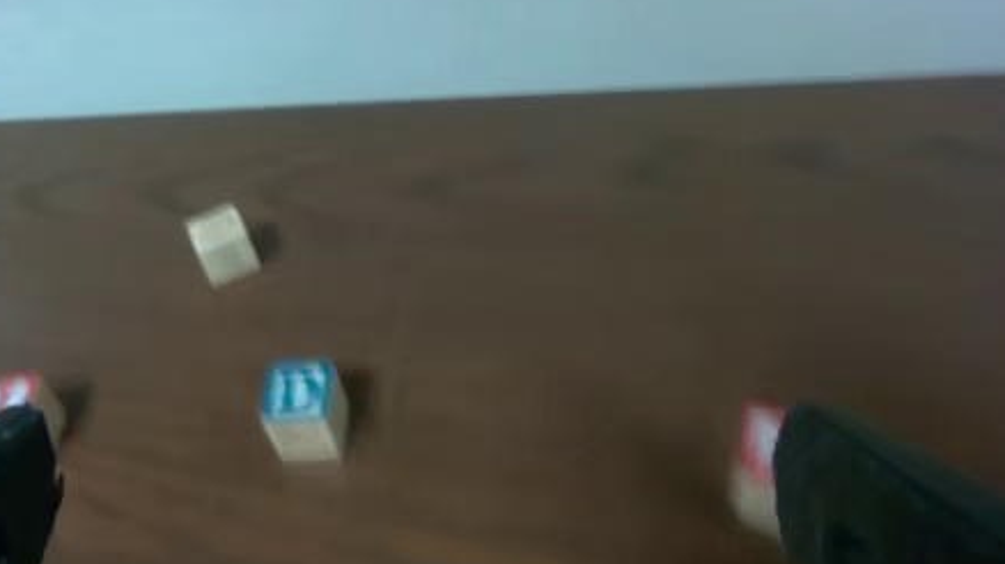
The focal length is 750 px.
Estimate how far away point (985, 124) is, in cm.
41.2
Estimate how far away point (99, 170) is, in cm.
55.7
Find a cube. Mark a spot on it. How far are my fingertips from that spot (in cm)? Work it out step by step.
Where the fingertips would meet: pixel (402, 464), depth: about 9.5 cm
Cube: pixel (214, 230), depth: about 42.8 cm
Ahead = object depth - fingertip depth = 42.8 - 9.5 = 33.3 cm
Right of the fingertips: about -10.9 cm
Down from the fingertips: about -1.2 cm
Distance = sqrt(ahead^2 + right^2 + down^2) = sqrt(33.3^2 + (-10.9)^2 + (-1.2)^2) = 35.1 cm
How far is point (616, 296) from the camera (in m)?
0.370
